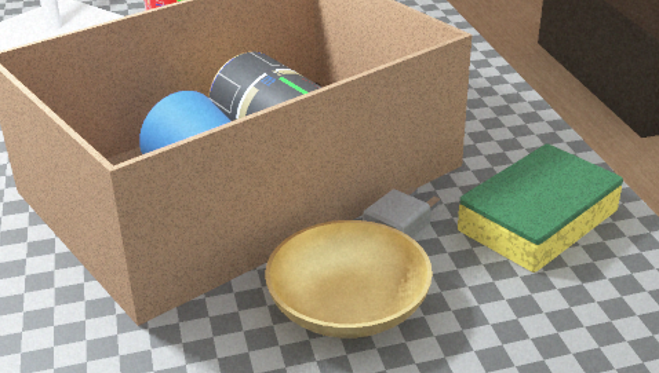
How far does the camera sit from the point at (x=72, y=134)? Round it. Spell it out. Answer: twenty-one inches
Give the depth of the charger at pixel (x=401, y=211) relative to the camera. Round it. Spell it out. Answer: twenty-five inches
How far back from the lens is the bowl at pixel (x=348, y=278)? Round it. Spell it out. Answer: twenty-four inches
Distance to the point at (x=640, y=121) exceeds distance to the sponge at pixel (x=539, y=205) by how much? Round it. Spell it out. Answer: seventy-three inches
Is the point at (x=583, y=244) less than 60 inches away from where the picture was taken? Yes or no? Answer: yes
What's the z-distance of the point at (x=156, y=99) from the camera? Round it. Spell it out. Answer: twenty-nine inches
what is distance of the point at (x=146, y=304) to the camera
Round it. Spell it out. Answer: twenty-two inches
What's the distance to the point at (x=145, y=270) from the camera position? Round it. Spell it out. Answer: twenty-two inches
